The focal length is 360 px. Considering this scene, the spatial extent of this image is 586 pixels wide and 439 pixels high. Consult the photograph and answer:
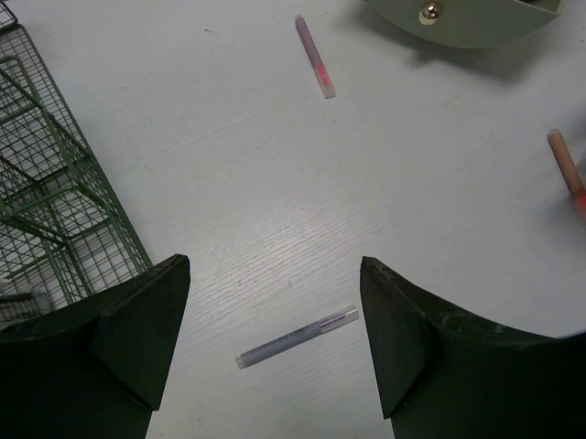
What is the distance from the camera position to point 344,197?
1.229ft

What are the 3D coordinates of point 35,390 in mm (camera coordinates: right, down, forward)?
(-43, 28, 61)

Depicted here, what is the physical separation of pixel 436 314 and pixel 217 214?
305mm

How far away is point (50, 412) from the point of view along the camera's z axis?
0.218 feet

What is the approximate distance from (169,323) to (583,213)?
42.4 cm

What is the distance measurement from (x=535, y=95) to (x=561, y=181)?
108 millimetres

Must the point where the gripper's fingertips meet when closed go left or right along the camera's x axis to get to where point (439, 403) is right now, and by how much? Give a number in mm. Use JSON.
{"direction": "right", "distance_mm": 36}

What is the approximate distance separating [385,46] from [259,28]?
15.7cm

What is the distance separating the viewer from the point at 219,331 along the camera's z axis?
33.4 centimetres

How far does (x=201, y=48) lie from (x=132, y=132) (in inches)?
5.38

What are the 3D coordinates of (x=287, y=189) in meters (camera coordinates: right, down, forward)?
(0.002, -0.035, 0.377)

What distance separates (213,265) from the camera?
35.4 centimetres

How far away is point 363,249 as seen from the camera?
0.357 metres

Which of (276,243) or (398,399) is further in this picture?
(276,243)

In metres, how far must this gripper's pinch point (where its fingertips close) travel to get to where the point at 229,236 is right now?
0.219

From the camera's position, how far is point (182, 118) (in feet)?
1.331

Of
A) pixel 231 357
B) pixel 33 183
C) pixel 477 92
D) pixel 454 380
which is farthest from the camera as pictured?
pixel 477 92

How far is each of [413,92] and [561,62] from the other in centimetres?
18.6

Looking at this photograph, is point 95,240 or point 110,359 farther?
point 95,240

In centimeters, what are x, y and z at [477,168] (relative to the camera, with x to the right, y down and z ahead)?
(20.5, -5.8, 38.2)

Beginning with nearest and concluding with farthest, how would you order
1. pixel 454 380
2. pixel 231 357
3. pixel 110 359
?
pixel 454 380
pixel 110 359
pixel 231 357

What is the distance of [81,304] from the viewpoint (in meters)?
0.093

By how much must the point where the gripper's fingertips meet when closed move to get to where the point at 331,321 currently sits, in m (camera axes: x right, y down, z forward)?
(0.048, 0.075, 0.186)

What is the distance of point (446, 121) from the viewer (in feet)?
1.314

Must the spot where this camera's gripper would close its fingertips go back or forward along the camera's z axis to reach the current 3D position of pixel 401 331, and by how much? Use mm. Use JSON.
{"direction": "back", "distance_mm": 56}

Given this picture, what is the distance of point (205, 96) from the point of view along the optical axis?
414 millimetres

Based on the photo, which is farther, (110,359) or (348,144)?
(348,144)
